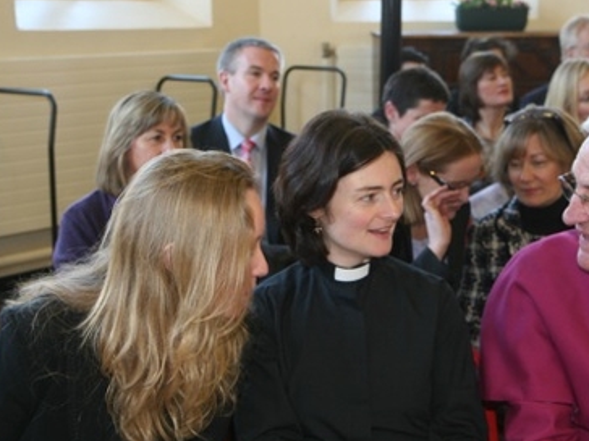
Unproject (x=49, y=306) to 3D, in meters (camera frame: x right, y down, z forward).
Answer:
(-0.53, 0.19, 2.38)

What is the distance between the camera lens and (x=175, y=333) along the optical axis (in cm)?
231

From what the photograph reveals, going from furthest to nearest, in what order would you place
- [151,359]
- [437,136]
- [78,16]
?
1. [78,16]
2. [437,136]
3. [151,359]

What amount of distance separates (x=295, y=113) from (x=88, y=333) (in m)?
6.93

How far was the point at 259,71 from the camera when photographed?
5.23 meters

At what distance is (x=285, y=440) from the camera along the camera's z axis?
8.09ft

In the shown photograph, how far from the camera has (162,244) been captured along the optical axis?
2.32 meters

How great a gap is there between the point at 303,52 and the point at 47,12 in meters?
2.36

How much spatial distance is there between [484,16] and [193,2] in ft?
7.87

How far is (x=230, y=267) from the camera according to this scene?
232 centimetres

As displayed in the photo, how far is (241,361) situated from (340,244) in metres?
0.38

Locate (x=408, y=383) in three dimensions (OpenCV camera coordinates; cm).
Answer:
(27, 39, 253)

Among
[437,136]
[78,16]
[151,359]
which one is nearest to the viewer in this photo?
[151,359]

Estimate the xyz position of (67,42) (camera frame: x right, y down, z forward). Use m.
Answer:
(-1.46, -1.15, 7.11)

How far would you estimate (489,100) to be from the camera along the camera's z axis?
575cm

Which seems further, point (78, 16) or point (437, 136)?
point (78, 16)

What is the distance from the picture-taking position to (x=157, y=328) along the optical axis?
233 cm

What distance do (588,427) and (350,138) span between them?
0.90 metres

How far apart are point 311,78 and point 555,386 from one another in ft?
22.4

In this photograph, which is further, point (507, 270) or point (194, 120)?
point (194, 120)

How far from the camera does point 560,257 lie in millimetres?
2600

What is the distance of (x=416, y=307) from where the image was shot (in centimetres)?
259

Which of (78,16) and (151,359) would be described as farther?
(78,16)
